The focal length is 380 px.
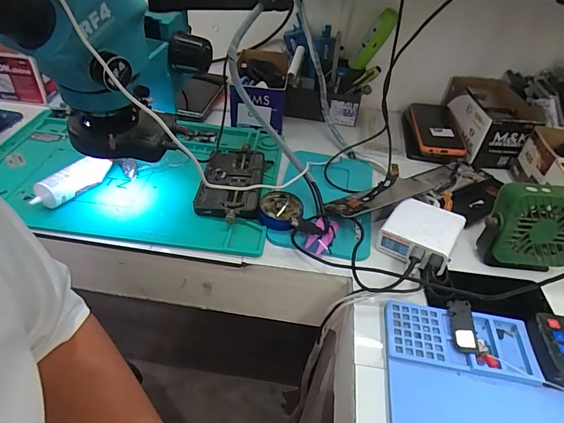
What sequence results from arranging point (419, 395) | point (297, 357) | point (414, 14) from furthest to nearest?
point (297, 357)
point (414, 14)
point (419, 395)

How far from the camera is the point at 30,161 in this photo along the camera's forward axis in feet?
1.967

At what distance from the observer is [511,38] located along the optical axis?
77.1 centimetres

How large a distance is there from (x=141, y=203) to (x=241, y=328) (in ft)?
2.590

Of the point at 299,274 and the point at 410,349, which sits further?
the point at 299,274

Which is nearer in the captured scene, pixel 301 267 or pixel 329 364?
pixel 301 267

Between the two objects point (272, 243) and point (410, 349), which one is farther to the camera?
point (272, 243)

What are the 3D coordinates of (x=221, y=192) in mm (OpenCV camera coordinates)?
(-85, -27, 541)

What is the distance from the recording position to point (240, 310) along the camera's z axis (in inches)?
21.15

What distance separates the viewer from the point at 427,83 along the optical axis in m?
0.795

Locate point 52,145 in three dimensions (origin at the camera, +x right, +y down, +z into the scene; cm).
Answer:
(-37.3, -10.7, 62.5)

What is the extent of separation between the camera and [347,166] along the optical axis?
25.11 inches

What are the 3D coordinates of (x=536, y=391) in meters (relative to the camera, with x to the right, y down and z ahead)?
(0.247, 0.174, 0.373)

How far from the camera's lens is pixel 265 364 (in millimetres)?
1180

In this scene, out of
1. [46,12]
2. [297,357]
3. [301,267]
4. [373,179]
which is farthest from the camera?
[297,357]

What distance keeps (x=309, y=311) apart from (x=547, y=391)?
0.269 meters

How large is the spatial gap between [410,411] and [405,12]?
487 mm

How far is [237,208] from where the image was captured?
0.508m

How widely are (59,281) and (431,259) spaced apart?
385 millimetres

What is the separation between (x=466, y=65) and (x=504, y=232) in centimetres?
46.5

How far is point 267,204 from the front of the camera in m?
0.531

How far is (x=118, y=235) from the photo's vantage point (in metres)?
0.486

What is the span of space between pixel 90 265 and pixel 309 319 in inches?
12.02
